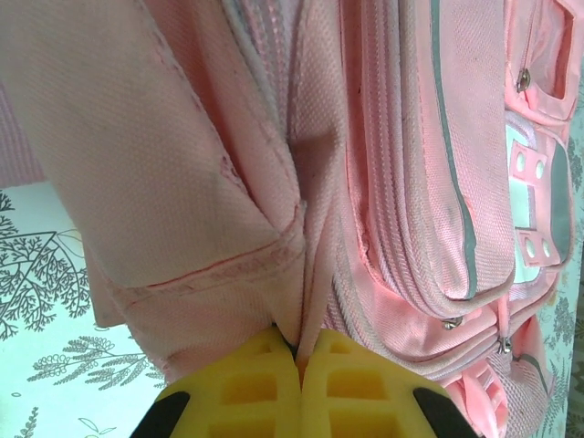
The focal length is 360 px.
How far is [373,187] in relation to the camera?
0.11 m

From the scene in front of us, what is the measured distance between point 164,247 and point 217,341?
0.03m

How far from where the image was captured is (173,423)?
0.05 metres

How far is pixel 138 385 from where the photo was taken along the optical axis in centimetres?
17.6

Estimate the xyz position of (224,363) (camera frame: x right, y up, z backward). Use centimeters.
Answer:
(-1.4, -3.0, -7.3)

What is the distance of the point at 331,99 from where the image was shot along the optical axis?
3.18 inches

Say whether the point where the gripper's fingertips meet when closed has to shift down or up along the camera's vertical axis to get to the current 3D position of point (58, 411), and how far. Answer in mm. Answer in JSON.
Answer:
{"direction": "down", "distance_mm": 51}

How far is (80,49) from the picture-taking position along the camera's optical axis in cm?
6.6

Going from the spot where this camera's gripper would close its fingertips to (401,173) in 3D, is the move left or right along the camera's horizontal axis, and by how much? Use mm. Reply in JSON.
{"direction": "right", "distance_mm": 30}

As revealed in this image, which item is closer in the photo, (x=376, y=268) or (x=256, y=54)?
(x=256, y=54)

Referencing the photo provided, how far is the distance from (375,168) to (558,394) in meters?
0.54

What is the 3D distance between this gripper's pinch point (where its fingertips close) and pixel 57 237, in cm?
12.5

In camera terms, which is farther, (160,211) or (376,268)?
(376,268)

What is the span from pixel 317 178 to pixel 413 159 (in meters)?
0.04

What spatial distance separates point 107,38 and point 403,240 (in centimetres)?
9.4

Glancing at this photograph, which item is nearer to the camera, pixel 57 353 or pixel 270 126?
pixel 270 126

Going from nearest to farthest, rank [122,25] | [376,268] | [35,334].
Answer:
[122,25], [376,268], [35,334]

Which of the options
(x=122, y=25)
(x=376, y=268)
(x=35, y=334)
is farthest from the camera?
(x=35, y=334)

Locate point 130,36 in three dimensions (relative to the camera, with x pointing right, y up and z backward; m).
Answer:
(-0.030, 0.034, -0.065)

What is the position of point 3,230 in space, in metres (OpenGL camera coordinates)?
(-0.120, -0.004, -0.145)

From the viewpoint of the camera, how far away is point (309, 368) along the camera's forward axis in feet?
0.23

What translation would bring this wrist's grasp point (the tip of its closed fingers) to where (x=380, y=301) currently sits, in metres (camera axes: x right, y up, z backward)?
(0.028, 0.005, -0.032)

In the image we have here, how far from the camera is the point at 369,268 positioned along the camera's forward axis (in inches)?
4.71

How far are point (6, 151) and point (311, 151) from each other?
0.442 feet

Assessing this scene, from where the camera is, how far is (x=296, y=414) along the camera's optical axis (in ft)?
0.18

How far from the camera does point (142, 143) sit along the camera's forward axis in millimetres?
70
